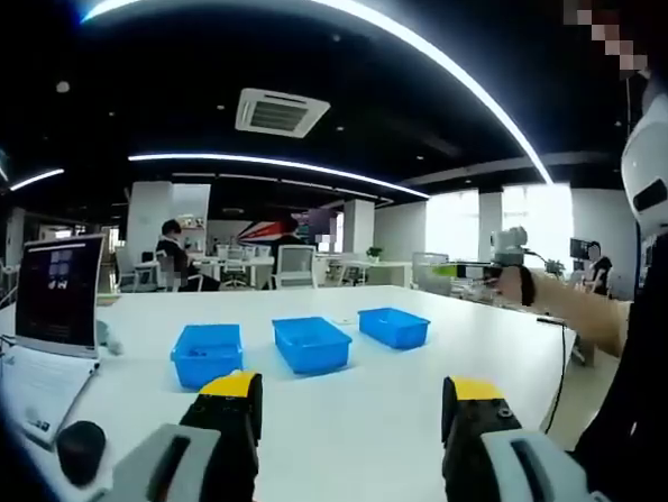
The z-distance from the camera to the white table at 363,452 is 186 mm.
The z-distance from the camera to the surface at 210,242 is 4871 mm.
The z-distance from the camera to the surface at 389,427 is 227 mm.
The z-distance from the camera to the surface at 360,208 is 5353 mm.
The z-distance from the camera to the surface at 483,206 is 4147 mm.
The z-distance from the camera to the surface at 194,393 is 260 mm.
